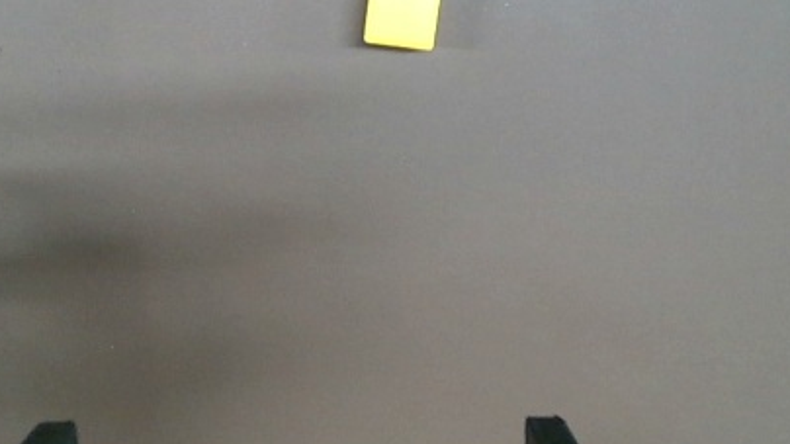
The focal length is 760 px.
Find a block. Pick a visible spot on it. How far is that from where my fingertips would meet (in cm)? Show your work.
Where the fingertips would meet: at (303, 431), depth ≈ 16.4 cm
Block: at (403, 10), depth ≈ 54.3 cm
Ahead = object depth − fingertip depth = 54.3 − 16.4 = 37.9 cm
Right of the fingertips ≈ 4.7 cm
Down from the fingertips ≈ -16.4 cm
Distance = √(ahead² + right² + down²) = √(37.9² + 4.7² + (-16.4)²) = 41.6 cm
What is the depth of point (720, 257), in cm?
61.9
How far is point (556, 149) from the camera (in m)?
0.603
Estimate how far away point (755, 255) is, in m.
0.618
